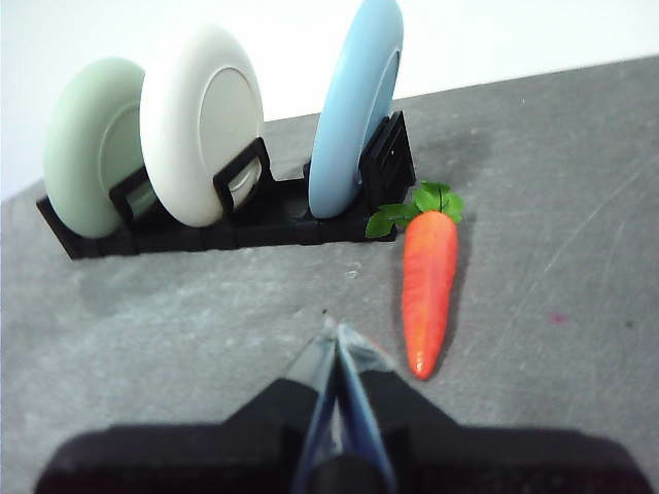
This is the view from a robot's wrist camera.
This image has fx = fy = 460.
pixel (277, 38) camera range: 76.5 cm
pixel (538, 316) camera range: 29.1 cm
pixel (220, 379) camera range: 31.8 cm
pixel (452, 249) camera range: 33.6 cm
